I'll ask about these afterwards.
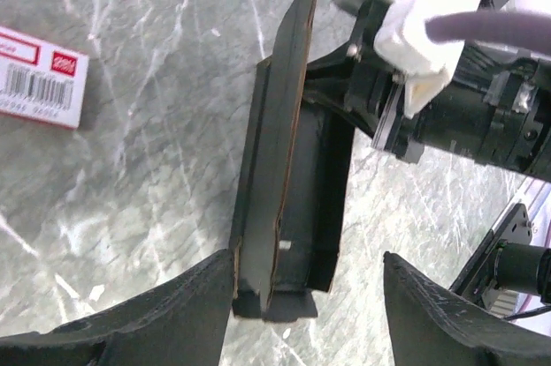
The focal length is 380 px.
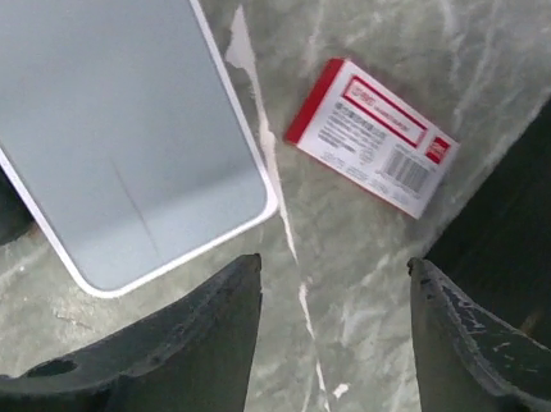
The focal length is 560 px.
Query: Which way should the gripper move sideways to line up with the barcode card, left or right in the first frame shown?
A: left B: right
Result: A
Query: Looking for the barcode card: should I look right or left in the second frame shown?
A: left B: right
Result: B
